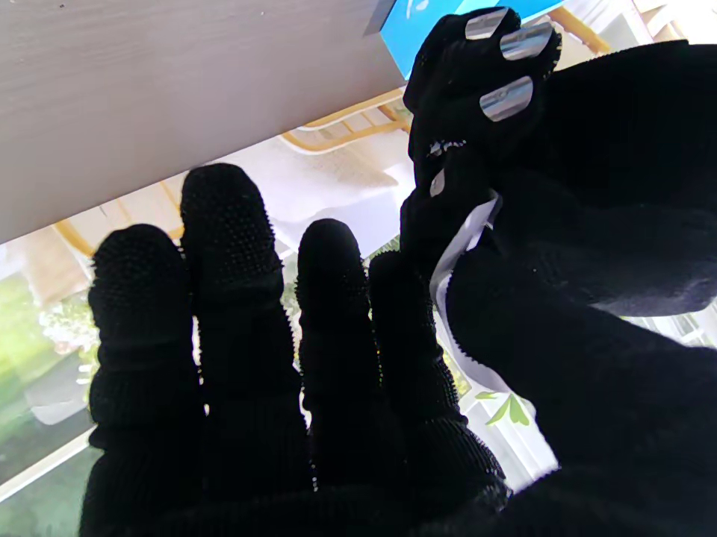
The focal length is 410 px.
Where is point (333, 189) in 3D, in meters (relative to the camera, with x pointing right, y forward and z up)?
(-0.035, 0.564, 0.110)

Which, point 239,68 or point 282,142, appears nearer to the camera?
point 239,68

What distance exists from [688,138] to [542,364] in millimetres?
90

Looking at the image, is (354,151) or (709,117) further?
(354,151)

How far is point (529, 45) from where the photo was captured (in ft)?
0.377

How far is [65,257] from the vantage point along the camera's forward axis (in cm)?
41.6

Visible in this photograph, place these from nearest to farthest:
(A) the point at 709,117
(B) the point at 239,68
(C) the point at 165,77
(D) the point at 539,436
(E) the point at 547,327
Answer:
(E) the point at 547,327
(A) the point at 709,117
(C) the point at 165,77
(B) the point at 239,68
(D) the point at 539,436

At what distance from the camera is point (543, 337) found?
67 mm

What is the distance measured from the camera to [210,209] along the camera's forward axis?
7.5 cm

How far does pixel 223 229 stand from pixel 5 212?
1.283ft

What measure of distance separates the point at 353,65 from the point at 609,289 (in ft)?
1.502

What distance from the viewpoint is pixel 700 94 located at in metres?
0.114

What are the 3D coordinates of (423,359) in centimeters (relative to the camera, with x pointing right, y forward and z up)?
(1.7, 10.8, -2.4)

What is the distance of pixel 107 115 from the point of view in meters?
0.291

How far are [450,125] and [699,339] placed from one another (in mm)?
850

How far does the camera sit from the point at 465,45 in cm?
12.4

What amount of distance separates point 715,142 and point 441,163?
0.070m

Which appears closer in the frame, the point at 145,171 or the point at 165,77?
the point at 165,77

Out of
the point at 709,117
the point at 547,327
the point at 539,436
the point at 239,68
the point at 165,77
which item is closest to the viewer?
the point at 547,327

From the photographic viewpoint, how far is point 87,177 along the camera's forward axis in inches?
14.38

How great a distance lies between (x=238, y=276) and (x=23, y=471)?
0.446 m

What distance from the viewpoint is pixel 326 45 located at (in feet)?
1.293

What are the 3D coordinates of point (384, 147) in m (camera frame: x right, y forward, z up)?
(0.038, 0.621, 0.184)
